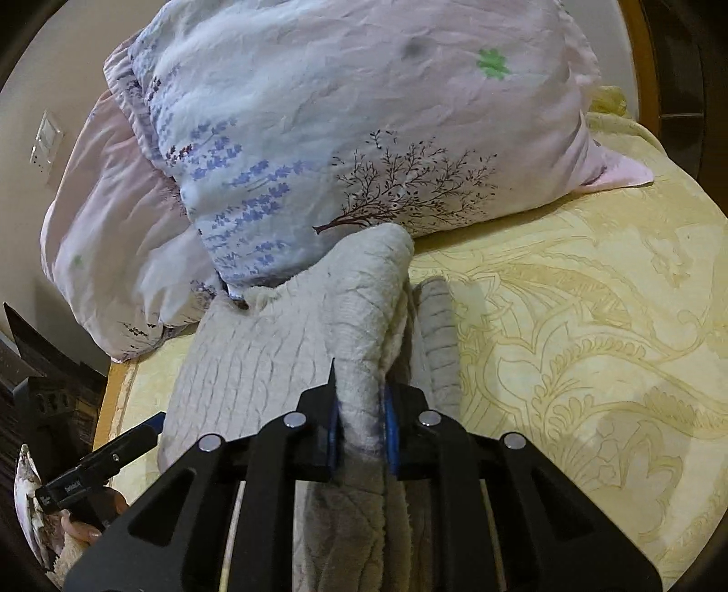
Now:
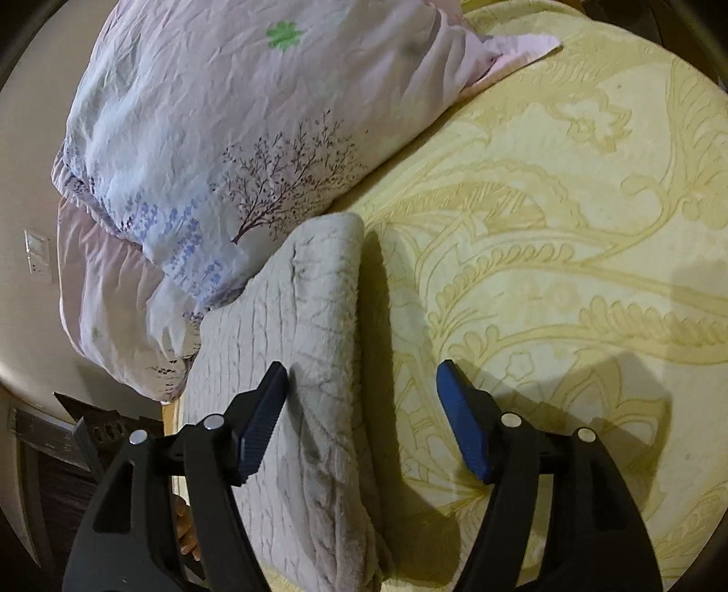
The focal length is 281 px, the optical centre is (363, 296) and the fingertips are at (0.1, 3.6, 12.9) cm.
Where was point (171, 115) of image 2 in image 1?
[331, 58]
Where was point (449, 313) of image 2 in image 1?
[559, 379]
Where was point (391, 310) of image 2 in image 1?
[500, 363]
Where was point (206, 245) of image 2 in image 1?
[280, 219]
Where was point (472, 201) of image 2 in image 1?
[582, 290]
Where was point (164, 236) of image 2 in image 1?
[230, 187]
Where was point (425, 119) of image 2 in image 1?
[549, 197]
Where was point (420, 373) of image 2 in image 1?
[525, 424]
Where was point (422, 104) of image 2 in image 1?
[554, 185]
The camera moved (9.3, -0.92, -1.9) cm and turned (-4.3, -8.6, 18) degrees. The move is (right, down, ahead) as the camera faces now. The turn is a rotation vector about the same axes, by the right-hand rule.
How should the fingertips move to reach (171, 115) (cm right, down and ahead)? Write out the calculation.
In image 1: (331, 58)
Lens distortion: too large to triangulate
Depth by eye ≈ 13.1 cm
Right of the camera ≈ -13.6 cm
Down from the camera ≈ -12.7 cm
From the fingertips = (right, down, depth) − fingertips = (-13.6, -12.7, 13.1) − (0.1, 3.6, 12.9) = (-13.7, -16.3, 0.2) cm
Would the fingertips close on that exact spot? no
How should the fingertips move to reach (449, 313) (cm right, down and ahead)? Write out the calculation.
In image 1: (559, 379)
Lens distortion: too large to triangulate
Depth by eye ≈ 12.5 cm
Right of the camera = (x − centre x) × depth / focal length = (449 − 363) × 12.5 / 281 = 3.8 cm
Down from the camera = (y − centre y) × depth / focal length = (313 − 296) × 12.5 / 281 = 0.8 cm
From the fingertips = (right, down, depth) − fingertips = (3.8, 0.8, 12.5) − (0.1, 3.6, 12.9) = (3.7, -2.8, -0.4) cm
Would the fingertips close on that exact spot? no
